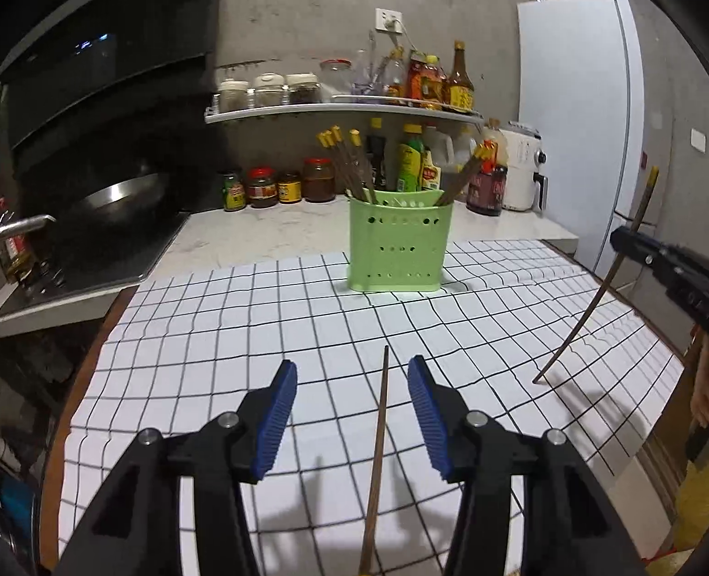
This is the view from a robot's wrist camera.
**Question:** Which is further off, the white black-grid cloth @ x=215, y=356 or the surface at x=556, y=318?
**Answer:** surface at x=556, y=318

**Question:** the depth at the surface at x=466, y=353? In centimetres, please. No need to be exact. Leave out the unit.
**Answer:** 30

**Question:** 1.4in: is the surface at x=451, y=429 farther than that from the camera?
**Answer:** yes

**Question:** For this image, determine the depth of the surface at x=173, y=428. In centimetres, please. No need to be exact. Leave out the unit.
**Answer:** 20

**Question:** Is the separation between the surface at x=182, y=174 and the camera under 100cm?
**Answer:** yes

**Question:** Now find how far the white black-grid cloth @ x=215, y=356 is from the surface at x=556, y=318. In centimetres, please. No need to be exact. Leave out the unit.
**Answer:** 47

